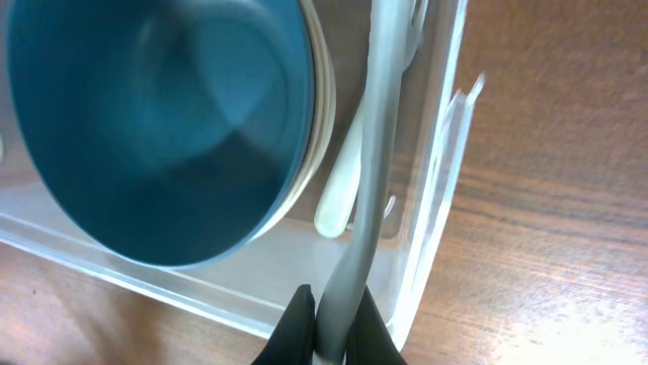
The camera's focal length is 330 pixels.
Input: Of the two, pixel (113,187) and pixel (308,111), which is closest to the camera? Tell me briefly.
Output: Of pixel (113,187) and pixel (308,111), the lower depth value goes to pixel (308,111).
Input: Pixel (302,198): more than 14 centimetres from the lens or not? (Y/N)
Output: Y
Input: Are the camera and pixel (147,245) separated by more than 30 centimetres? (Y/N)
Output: N
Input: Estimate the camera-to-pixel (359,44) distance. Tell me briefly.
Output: Pixel (359,44) appears at a camera distance of 20.2 centimetres.
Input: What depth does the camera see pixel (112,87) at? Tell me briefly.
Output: From where the picture was taken, pixel (112,87) is about 20.0 centimetres away.
